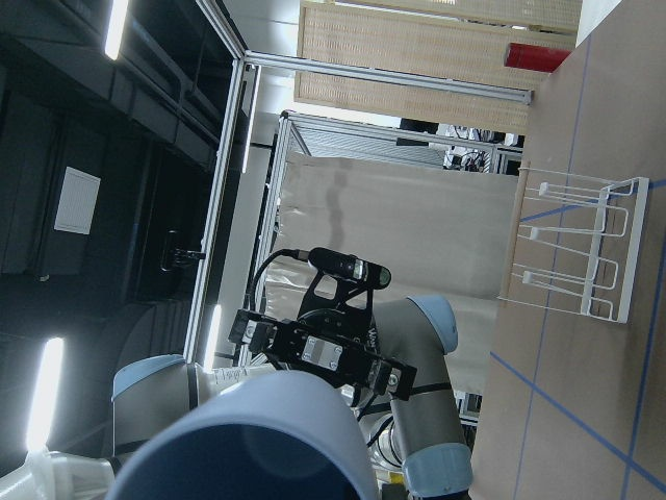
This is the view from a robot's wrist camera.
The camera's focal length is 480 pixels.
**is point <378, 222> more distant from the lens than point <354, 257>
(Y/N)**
Y

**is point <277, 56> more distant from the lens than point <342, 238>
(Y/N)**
N

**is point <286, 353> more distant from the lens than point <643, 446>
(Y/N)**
N

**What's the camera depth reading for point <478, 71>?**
Looking through the camera, point <478, 71> is about 1.88 metres away.

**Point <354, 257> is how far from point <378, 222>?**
Measured point to point, point <378, 222> and point <354, 257> are 1.54 metres apart.

